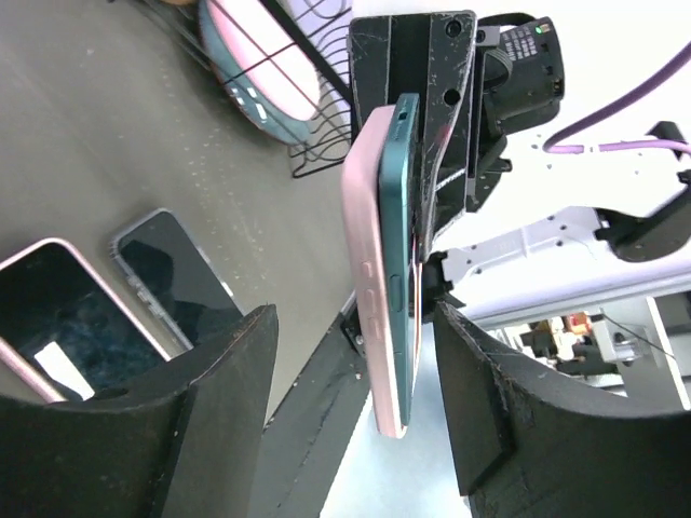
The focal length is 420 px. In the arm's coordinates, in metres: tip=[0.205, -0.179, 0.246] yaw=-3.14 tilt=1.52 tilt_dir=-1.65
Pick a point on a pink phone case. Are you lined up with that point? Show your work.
Pink phone case: pixel (358, 180)
Going straight down, the gripper lands at: (53, 408)
Gap right in the picture: about -0.034 m, ignoring height (the point only appears right of the landing spot because of the viewpoint)
Gap up in the picture: about 0.023 m
Picture right, in the arm's axes = (cos(yaw), sin(yaw)) = (cos(-3.14), sin(-3.14)) = (-1.000, -0.002)
Picture up, in the arm's axes = (-sin(yaw), cos(yaw)) = (0.002, -1.000)
Move = gap right * picture right + gap up * picture up = -0.034 * (-1.000, -0.002) + 0.023 * (0.002, -1.000) = (0.034, -0.023) m
Target = tip + move = (0.205, -0.179) + (0.034, -0.023) = (0.239, -0.202) m
Length of the move = sqrt(0.034^2 + (-0.023)^2) = 0.041 m
Lined up (within 0.02 m)? 0.041 >= 0.02, so no
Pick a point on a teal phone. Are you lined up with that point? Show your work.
Teal phone: pixel (402, 139)
Going straight down, the gripper lands at: (53, 408)
Gap right in the picture: about -0.030 m, ignoring height (the point only appears right of the landing spot because of the viewpoint)
Gap up in the picture: about 0.037 m
Picture right, in the arm's axes = (cos(yaw), sin(yaw)) = (cos(-3.14), sin(-3.14)) = (-1.000, -0.002)
Picture up, in the arm's axes = (-sin(yaw), cos(yaw)) = (0.002, -1.000)
Move = gap right * picture right + gap up * picture up = -0.030 * (-1.000, -0.002) + 0.037 * (0.002, -1.000) = (0.030, -0.037) m
Target = tip + move = (0.205, -0.179) + (0.030, -0.037) = (0.235, -0.216) m
Length of the move = sqrt(0.030^2 + (-0.037)^2) = 0.048 m
Lined up (within 0.02 m)? 0.048 >= 0.02, so no
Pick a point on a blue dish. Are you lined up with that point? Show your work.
Blue dish: pixel (288, 130)
Going straight down, the gripper lands at: (53, 408)
Gap right in the picture: about 0.117 m
Gap up in the picture: about 0.353 m
Picture right, in the arm's axes = (cos(yaw), sin(yaw)) = (cos(-3.14), sin(-3.14)) = (-1.000, -0.002)
Picture up, in the arm's axes = (-sin(yaw), cos(yaw)) = (0.002, -1.000)
Move = gap right * picture right + gap up * picture up = 0.117 * (-1.000, -0.002) + 0.353 * (0.002, -1.000) = (-0.116, -0.353) m
Target = tip + move = (0.205, -0.179) + (-0.116, -0.353) = (0.089, -0.532) m
Length of the move = sqrt((-0.116)^2 + (-0.353)^2) = 0.372 m
Lined up (within 0.02 m)? 0.372 >= 0.02, so no
